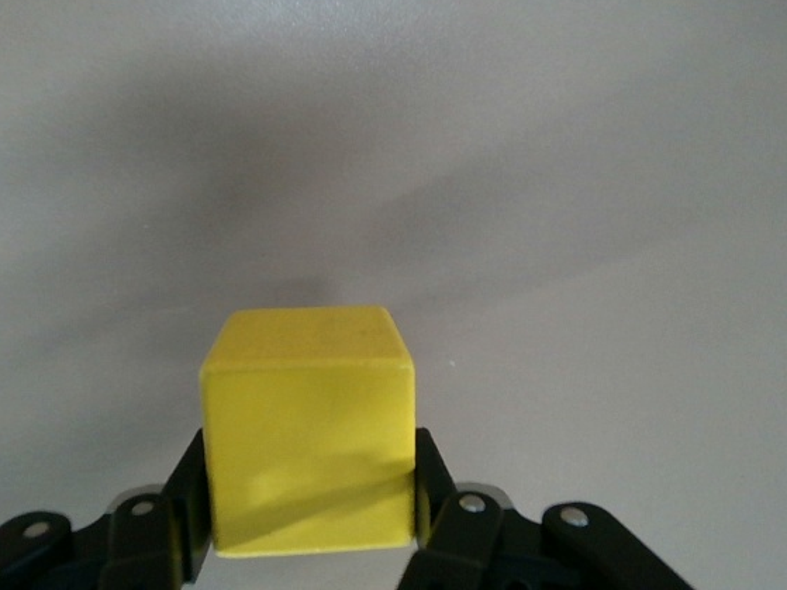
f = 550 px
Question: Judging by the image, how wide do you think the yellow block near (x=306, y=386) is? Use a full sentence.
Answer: A gripper closing on the yellow block near (x=306, y=386) needs an opening of about 4.9 centimeters.

